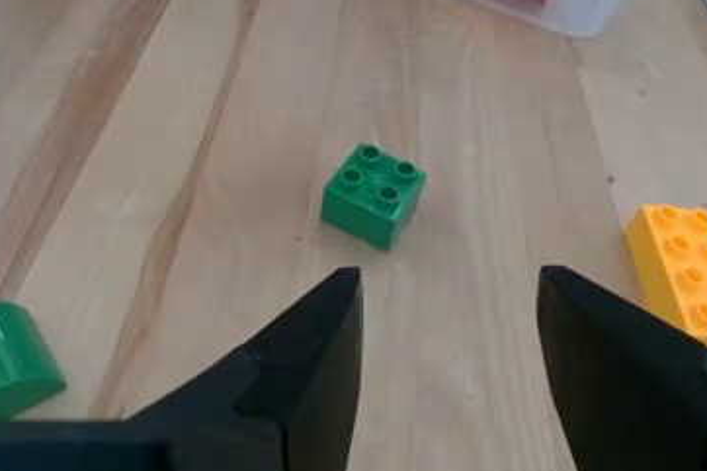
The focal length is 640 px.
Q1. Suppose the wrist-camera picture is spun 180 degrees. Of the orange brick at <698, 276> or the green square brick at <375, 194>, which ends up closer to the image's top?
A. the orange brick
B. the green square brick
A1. A

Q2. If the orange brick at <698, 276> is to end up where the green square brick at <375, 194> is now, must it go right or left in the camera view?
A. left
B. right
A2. A

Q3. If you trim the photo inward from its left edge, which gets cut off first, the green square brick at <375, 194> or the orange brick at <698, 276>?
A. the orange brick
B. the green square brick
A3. B

